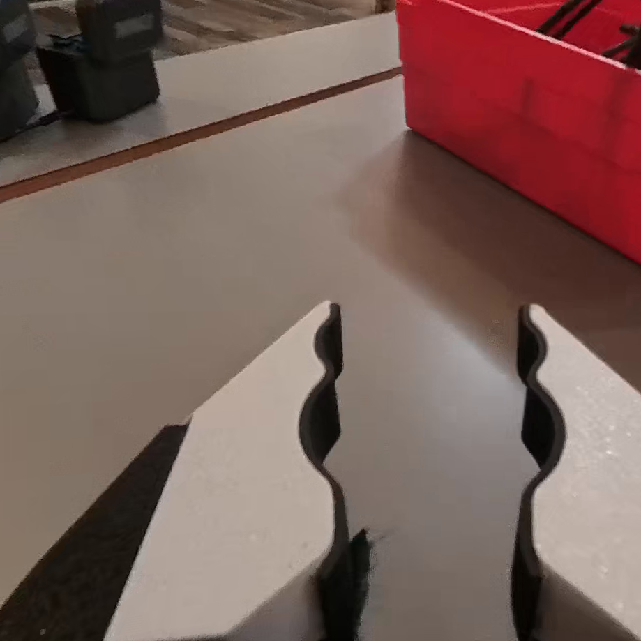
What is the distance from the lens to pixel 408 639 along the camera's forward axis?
0.166m

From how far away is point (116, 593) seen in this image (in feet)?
0.232

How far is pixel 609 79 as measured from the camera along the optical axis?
282mm

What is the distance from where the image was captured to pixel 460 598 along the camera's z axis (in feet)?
0.569

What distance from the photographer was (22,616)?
0.230ft

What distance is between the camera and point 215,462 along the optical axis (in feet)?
0.292

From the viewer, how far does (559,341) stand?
0.107 m
